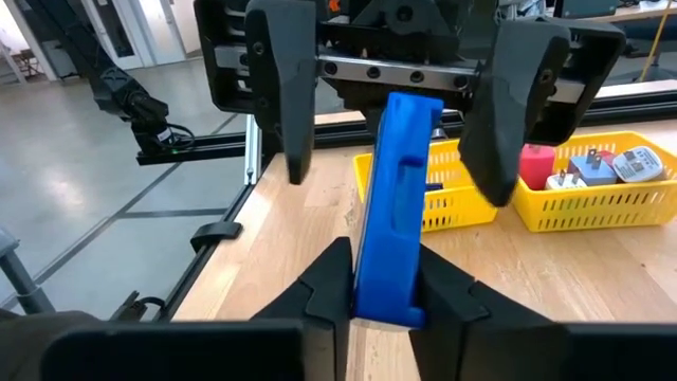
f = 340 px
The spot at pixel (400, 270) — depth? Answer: About 3.1 inches from the camera.
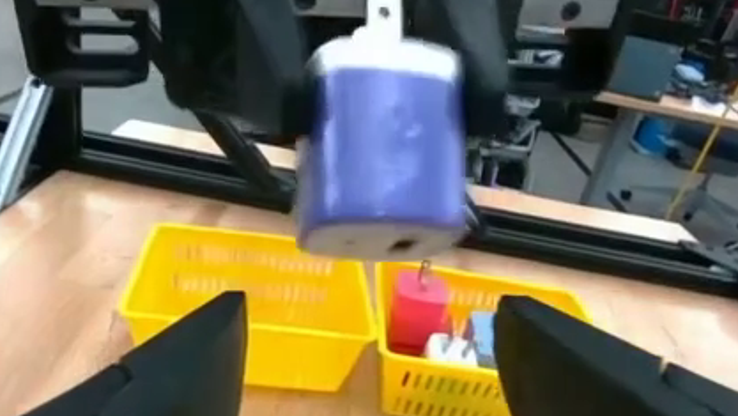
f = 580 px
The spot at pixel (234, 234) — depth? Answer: About 16.2 inches from the camera.
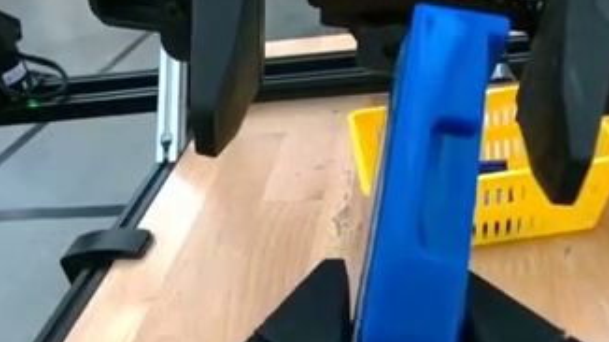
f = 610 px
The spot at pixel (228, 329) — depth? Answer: About 13.2 inches from the camera.
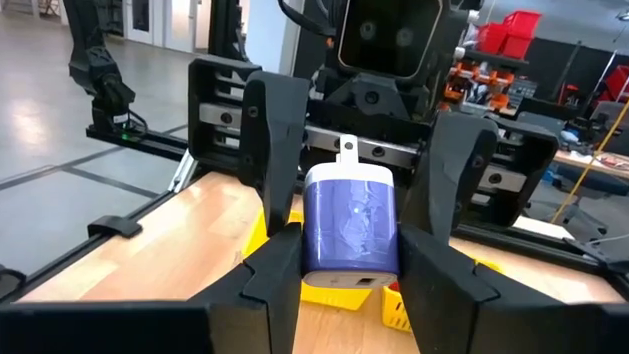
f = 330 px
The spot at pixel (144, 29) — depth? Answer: About 199.3 inches from the camera.
